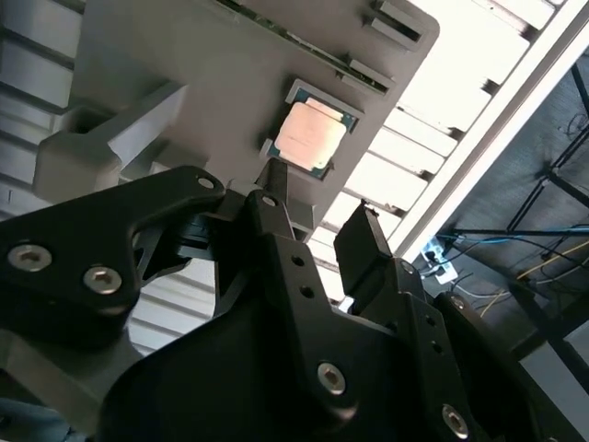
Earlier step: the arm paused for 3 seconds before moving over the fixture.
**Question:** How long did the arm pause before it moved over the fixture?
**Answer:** 3 seconds

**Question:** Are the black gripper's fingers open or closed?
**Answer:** The gripper is open, with a gap between its fingers.

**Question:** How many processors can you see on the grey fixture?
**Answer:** There is one processor on the grey fixture.

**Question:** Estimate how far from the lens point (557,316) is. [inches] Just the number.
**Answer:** 58.5

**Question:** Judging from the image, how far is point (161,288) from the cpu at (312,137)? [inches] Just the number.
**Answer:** 8.8

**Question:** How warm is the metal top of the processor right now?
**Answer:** I can't tell its temperature from a photo.

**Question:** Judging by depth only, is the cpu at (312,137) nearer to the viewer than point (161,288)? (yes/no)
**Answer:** yes

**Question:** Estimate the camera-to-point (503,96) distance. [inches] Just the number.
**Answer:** 10.6

